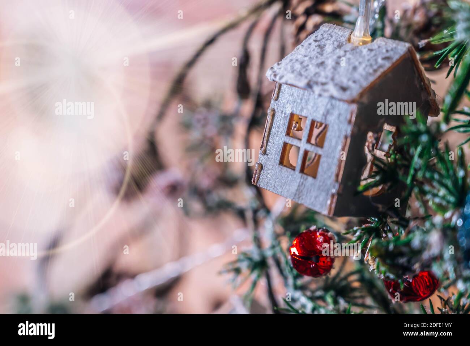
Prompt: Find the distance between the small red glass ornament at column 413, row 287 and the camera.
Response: About 7.5 inches.

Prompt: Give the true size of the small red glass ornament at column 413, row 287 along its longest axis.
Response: About 0.6 inches.

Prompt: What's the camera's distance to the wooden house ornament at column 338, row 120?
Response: About 7.0 inches.

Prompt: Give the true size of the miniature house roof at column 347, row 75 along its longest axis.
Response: About 1.7 inches.

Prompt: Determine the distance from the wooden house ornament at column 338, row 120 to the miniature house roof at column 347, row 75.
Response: About 0.5 inches.

